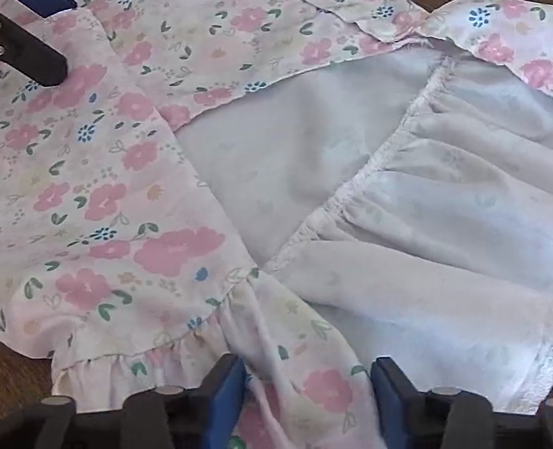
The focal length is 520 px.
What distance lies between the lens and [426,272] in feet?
0.561

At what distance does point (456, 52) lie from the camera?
0.228 metres

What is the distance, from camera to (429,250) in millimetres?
179

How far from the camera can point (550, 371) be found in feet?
0.503

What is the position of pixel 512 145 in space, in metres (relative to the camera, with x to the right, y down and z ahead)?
(0.096, -0.033, 0.195)

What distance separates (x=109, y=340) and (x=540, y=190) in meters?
0.165

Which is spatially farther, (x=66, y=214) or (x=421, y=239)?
(x=66, y=214)

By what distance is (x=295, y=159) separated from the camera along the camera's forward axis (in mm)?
213

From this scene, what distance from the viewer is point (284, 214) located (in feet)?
0.654

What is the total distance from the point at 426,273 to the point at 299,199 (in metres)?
0.058

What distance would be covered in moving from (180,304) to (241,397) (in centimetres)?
5.3

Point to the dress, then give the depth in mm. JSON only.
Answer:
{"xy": [183, 161], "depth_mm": 214}

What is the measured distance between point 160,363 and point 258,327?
0.036 metres

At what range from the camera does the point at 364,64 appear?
234 mm

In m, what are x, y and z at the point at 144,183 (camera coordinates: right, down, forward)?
(-0.055, -0.017, 0.211)

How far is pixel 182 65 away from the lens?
0.807 feet

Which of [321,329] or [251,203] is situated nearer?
[321,329]

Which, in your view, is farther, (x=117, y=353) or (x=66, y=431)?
(x=117, y=353)
